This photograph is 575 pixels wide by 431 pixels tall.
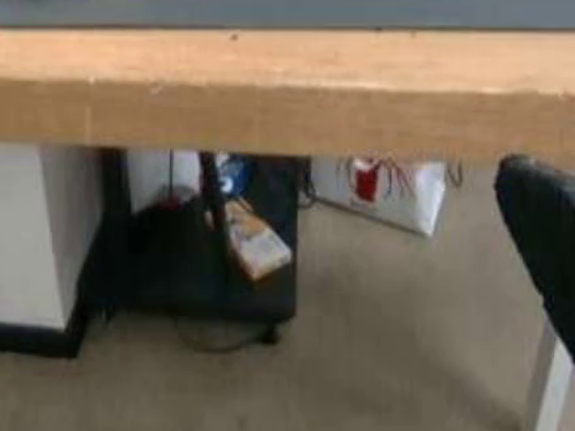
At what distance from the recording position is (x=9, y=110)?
0.208 metres

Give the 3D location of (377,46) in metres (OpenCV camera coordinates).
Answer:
(0.029, -0.043, 0.217)

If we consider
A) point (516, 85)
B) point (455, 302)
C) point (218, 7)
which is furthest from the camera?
point (455, 302)

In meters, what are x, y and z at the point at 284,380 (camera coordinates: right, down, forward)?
(-0.011, 0.210, 1.119)

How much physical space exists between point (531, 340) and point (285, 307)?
1.439ft

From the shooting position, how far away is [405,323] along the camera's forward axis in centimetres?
123.5

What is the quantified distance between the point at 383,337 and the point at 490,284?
26.0cm

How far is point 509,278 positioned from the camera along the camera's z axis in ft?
4.404

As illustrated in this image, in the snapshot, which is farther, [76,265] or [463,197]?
[463,197]

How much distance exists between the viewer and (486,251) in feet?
4.590

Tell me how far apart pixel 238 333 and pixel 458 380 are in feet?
1.236

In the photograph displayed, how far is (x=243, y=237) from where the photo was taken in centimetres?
122.3

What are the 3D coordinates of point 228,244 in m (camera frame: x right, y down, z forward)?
(-0.112, 0.040, 1.163)

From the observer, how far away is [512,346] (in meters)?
1.210

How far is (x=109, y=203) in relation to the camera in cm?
111.0

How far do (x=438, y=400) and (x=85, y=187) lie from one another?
0.675 m

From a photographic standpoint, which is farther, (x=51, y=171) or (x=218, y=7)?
(x=51, y=171)

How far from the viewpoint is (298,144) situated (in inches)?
8.11

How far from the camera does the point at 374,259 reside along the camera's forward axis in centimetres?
135.9

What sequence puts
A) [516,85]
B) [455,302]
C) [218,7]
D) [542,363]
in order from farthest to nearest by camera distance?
[455,302]
[542,363]
[218,7]
[516,85]

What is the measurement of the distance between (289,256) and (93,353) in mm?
383

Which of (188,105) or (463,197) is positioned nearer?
(188,105)

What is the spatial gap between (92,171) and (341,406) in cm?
55.7
